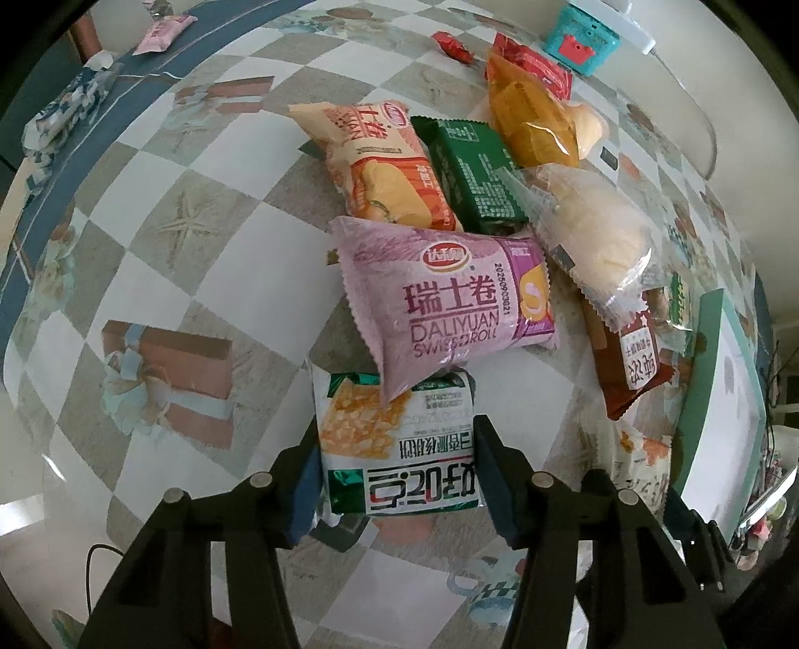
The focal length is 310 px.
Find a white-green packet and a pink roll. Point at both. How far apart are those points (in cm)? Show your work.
White-green packet: pixel (394, 444), depth ≈ 10.0 cm
Pink roll: pixel (449, 299), depth ≈ 9.7 cm
Offset in the image plane ≈ 5.2 cm
Depth offset = 10.0 - 9.7 = 0.3 cm
Straight-line distance = √(offset in the image plane² + depth offset²) = √(5.2² + 0.3²) = 5.2 cm
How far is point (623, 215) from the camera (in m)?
0.10
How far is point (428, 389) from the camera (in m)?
0.11
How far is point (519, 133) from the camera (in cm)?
13.3
